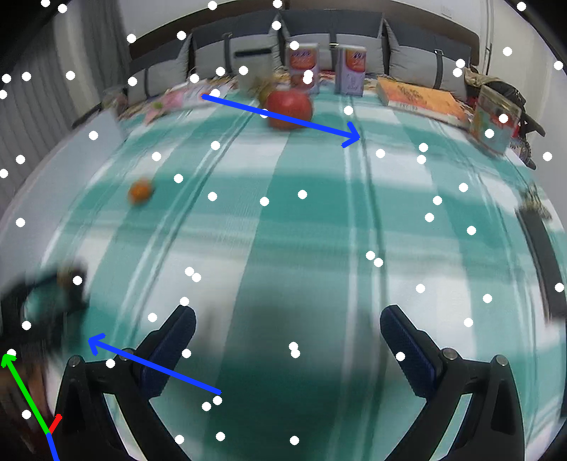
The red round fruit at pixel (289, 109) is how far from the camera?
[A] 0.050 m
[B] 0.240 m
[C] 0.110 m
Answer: B
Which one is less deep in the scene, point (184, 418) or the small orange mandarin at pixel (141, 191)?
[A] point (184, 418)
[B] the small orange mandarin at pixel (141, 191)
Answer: A
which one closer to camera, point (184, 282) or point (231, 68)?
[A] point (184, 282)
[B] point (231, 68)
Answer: A
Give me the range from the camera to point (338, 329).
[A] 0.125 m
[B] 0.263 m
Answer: A
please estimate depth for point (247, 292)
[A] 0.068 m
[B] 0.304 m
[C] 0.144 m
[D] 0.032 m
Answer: C
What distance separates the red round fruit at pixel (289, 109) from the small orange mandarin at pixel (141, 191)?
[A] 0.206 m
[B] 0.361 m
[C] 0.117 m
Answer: A
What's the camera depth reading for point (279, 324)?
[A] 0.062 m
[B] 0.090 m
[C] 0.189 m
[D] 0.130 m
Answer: D
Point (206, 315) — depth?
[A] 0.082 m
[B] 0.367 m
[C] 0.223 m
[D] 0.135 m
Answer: D
